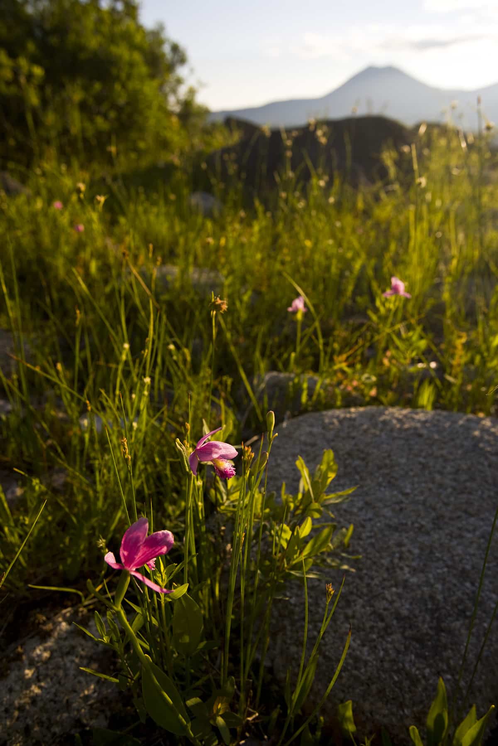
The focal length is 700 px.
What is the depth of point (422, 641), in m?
0.435
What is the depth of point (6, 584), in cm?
47.2
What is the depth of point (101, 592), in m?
0.482
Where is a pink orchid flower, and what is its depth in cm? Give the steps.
Pixel: (142, 551)
Edges: (133, 576), (148, 521)
Span in the image = √((148 − 133)² + (576 − 521)²) = 57 px
Real span ≈ 2.4 cm
Distance from the camera = focal length × real span ÷ span in the image = 700 × 2.4 ÷ 57 = 29.5 cm
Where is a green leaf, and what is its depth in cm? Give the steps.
Pixel: (160, 702)
Edges: (146, 666), (179, 735)
Span in the image = √((179 − 146)² + (735 − 666)²) = 76 px
Real span ≈ 3.7 cm
Distance from the camera = focal length × real span ÷ span in the image = 700 × 3.7 ÷ 76 = 34.1 cm
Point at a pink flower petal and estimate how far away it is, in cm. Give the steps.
Pixel: (133, 543)
Edges: (126, 568), (141, 518)
Span in the image = √((141 − 126)² + (568 − 518)²) = 52 px
Real span ≈ 2.2 cm
Distance from the camera = focal length × real span ÷ span in the image = 700 × 2.2 ÷ 52 = 29.6 cm
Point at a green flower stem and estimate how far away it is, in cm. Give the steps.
Pixel: (233, 576)
Edges: (223, 685), (243, 480)
Span in the image = √((243 − 223)² + (685 − 480)²) = 206 px
Real span ≈ 10.4 cm
Distance from the camera = focal length × real span ÷ span in the image = 700 × 10.4 ÷ 206 = 35.3 cm
